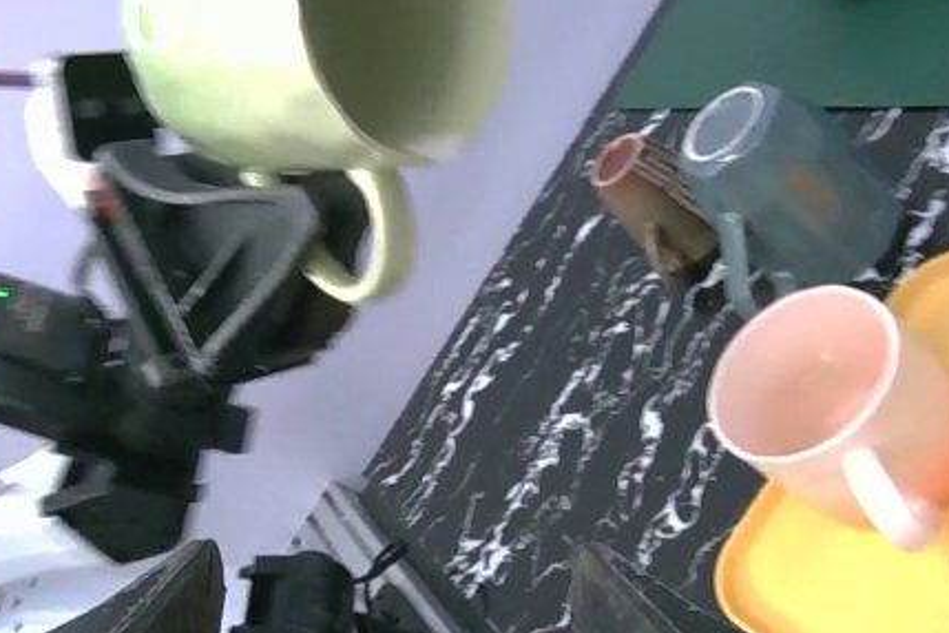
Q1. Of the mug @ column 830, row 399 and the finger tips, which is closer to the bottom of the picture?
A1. the finger tips

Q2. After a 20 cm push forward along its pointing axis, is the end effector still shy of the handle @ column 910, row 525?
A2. no

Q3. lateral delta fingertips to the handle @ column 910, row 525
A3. right: 19.4 cm

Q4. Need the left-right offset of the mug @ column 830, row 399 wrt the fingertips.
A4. right: 21.1 cm

